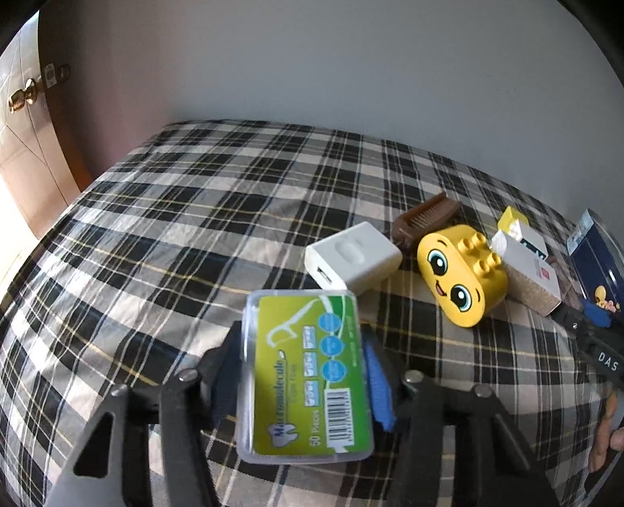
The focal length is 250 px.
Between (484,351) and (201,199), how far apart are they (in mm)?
242

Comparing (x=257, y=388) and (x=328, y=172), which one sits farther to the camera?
(x=328, y=172)

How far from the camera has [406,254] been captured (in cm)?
16.6

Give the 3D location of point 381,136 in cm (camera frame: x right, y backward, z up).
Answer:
(10.1, -31.8, 16.9)

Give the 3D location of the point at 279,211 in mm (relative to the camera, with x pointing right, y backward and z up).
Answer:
(-25, -187, 32)

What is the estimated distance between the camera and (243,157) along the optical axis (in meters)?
0.246

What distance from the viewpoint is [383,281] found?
0.495ft

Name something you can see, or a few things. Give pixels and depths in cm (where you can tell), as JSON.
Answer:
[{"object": "red stamp", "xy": [529, 270]}, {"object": "brown comb", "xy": [426, 217], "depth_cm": 17.7}, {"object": "clear dental floss pick box", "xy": [303, 376]}, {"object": "white charger plug", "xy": [352, 261], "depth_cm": 13.2}, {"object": "plaid cloth", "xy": [168, 241], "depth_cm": 15.9}, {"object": "yellow face brick", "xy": [460, 276], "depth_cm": 12.0}]

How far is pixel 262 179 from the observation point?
0.716ft

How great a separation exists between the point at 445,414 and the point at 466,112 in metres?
0.362

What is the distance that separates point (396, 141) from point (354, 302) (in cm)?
29.7

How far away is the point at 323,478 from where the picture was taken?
0.245 ft

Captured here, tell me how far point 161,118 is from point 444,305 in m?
0.507

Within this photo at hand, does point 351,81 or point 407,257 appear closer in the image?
point 407,257

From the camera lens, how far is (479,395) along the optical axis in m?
0.061

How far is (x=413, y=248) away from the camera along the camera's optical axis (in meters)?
0.162

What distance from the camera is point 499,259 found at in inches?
4.54
